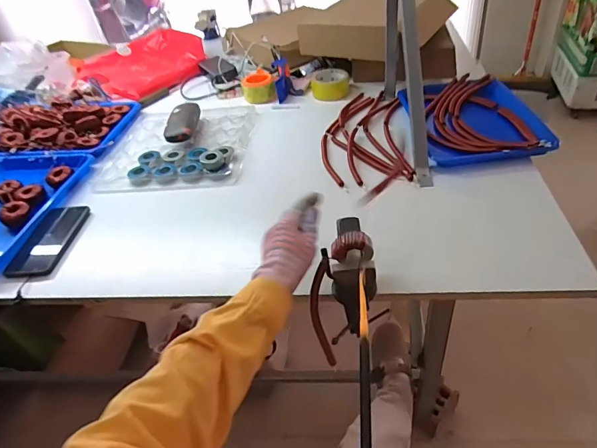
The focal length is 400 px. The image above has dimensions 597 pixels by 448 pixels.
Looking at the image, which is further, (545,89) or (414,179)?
(545,89)

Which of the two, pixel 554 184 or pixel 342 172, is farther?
pixel 554 184

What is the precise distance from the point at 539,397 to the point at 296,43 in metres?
1.374

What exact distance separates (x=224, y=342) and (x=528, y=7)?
2.583 m

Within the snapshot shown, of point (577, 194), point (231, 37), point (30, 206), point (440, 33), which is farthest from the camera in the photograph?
point (577, 194)

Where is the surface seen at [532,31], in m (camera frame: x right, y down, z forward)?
(1.346, -1.105, 2.202)

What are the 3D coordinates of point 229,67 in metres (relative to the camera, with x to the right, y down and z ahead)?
(-0.190, -0.439, 1.148)

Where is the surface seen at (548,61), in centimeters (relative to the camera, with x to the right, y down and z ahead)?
(150.8, -98.1, 230.8)

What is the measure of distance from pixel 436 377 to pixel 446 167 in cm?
47.1

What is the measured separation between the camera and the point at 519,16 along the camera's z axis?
219.4 centimetres

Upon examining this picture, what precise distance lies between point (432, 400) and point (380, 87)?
792 millimetres

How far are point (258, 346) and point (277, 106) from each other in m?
0.747

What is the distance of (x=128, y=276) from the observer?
0.718 meters

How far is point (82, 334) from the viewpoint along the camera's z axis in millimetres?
1442

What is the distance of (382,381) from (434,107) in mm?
665

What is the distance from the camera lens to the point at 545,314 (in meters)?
1.315

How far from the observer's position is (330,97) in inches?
40.44

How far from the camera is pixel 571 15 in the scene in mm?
2008

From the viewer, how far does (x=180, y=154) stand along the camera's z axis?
2.911ft

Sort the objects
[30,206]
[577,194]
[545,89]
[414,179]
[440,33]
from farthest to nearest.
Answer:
[545,89]
[577,194]
[440,33]
[30,206]
[414,179]

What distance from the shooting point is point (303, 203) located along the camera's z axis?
523mm

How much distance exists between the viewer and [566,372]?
1266 millimetres

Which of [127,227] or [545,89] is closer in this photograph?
[127,227]
